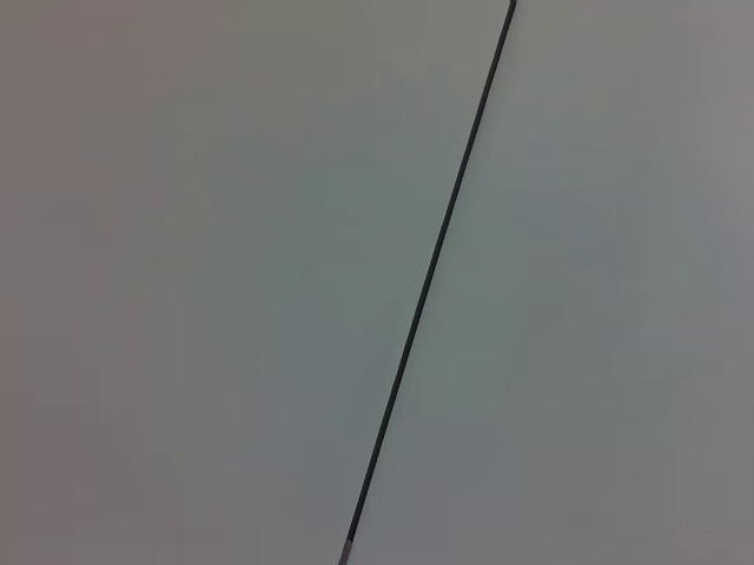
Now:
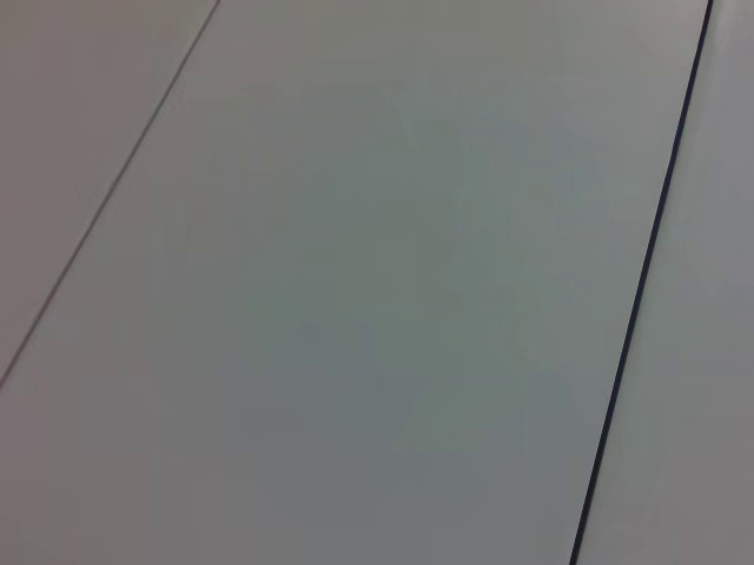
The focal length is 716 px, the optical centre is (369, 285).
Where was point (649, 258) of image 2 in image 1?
[492, 69]
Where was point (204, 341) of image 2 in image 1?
[39, 147]
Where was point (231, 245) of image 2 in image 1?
[65, 46]
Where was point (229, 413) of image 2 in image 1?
[70, 219]
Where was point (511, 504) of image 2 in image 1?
[352, 299]
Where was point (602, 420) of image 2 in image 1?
[439, 223]
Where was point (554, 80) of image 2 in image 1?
out of view
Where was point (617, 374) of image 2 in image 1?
[455, 181]
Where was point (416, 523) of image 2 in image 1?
[262, 318]
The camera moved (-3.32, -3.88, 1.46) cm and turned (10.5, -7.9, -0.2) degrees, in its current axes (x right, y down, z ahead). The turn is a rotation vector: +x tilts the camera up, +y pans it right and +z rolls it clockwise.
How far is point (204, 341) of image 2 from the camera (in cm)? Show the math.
Same point in image 1: (39, 147)
Lens distortion: small
With the camera's turn undone = (39, 147) rotated by (-10.5, 7.9, 0.2) degrees = (157, 283)
Parallax in y = 283 - 341 = -58 px
Pixels from centre = 283 - 285 = -2 px
Depth = (focal length * move down - pixels from centre * move ahead) / parallax = (716 * (-3.88) - (-2) * 1.46) / (-58) = (-2778.08 - (-2.92)) / (-58) = -2775.16 / (-58) = 47.8 cm
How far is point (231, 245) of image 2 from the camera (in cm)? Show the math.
Same point in image 1: (65, 46)
Lens distortion: small
With the camera's turn undone = (65, 46) rotated by (-10.5, 7.9, 0.2) degrees = (186, 192)
Parallax in y = 192 - 245 = -53 px
Pixels from centre = 192 - 285 = -93 px
Depth = (focal length * move down - pixels from centre * move ahead) / parallax = (716 * (-3.88) - (-93) * 1.46) / (-53) = (-2778.08 - (-135.78)) / (-53) = -2642.3 / (-53) = 49.9 cm
